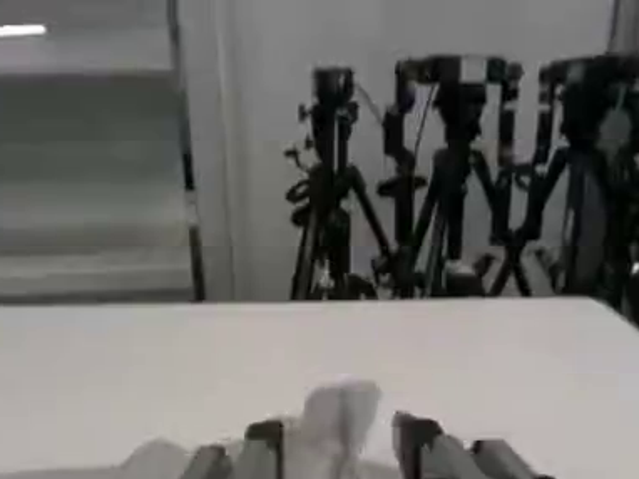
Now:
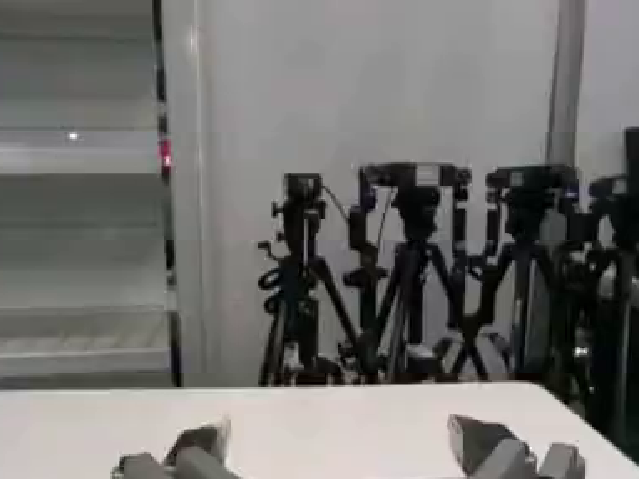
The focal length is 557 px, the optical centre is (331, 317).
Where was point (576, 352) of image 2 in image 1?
[633, 268]
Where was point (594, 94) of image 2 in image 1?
out of view
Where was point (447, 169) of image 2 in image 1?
[496, 63]
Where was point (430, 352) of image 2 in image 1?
[470, 269]
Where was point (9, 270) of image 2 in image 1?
[27, 185]
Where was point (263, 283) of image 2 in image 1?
[291, 196]
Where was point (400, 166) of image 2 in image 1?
[442, 59]
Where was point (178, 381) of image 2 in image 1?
[200, 297]
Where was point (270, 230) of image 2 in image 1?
[297, 136]
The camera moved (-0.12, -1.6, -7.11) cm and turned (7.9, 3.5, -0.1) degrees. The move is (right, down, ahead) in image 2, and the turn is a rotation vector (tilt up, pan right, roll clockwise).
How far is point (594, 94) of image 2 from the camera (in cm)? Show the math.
Match in image 1: out of view, so can't triangulate
Depth ~ 169.8 cm
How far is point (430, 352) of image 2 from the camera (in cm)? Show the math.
Match in image 1: (470, 269)
Lens distortion: small
Corrected for the turn = (470, 269) rotated by (-7.9, -3.5, 0.1) degrees = (434, 346)
Parallax in y = 346 - 352 = -6 px, too small to triangulate
Depth ~ 133.7 cm
